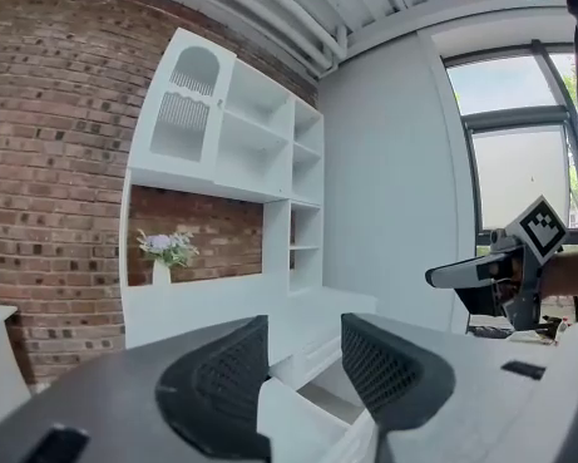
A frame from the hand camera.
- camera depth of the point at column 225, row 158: 97 centimeters.
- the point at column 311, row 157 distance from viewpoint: 119 centimeters.
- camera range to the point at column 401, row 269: 108 centimeters.
